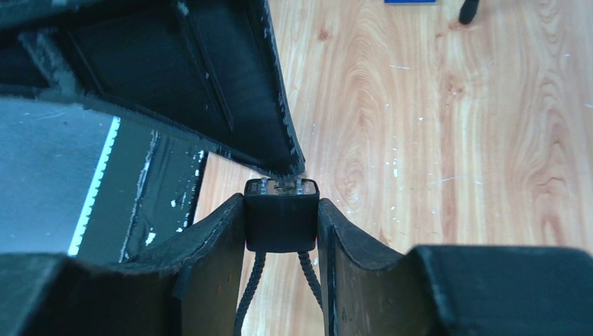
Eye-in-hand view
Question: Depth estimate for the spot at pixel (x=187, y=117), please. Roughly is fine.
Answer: Somewhere near 10 centimeters.

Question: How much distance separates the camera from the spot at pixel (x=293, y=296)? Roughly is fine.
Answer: Estimated at 29 centimeters.

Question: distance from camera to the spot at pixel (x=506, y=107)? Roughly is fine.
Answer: Depth: 33 centimeters.

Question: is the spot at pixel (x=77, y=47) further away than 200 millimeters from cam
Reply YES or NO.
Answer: NO

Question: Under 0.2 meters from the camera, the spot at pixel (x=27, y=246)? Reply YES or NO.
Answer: NO

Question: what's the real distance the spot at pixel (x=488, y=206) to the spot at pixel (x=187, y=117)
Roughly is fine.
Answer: About 31 centimeters apart.

